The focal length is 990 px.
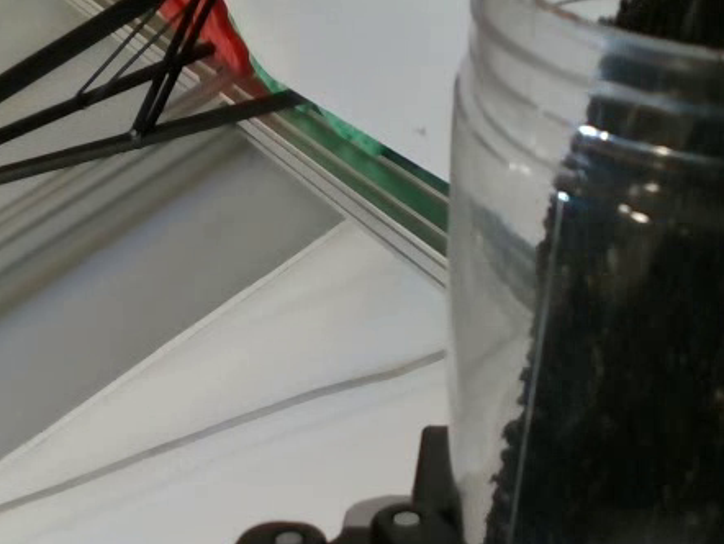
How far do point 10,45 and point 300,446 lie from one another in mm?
1172

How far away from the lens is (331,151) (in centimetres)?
98.2

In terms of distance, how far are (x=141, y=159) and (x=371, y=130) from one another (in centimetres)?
51.5

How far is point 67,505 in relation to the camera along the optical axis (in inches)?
33.65

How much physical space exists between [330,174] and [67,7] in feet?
3.211

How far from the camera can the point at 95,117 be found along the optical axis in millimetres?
1240

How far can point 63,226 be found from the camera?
1147mm

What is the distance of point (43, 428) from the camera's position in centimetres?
94.2

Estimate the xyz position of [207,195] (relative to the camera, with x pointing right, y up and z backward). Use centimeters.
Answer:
(-17.5, 8.6, -113.8)

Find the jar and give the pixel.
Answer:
(669,284)

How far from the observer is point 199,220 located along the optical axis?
1109 mm

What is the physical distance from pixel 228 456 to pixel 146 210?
16.45 inches

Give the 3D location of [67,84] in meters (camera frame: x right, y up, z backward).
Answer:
(-0.380, 0.243, -1.320)

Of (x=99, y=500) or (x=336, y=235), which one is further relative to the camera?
(x=336, y=235)

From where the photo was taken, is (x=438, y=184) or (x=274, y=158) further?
(x=274, y=158)

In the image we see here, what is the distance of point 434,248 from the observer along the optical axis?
0.808 meters

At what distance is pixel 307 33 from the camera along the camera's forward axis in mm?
714

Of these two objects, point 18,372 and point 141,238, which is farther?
point 141,238
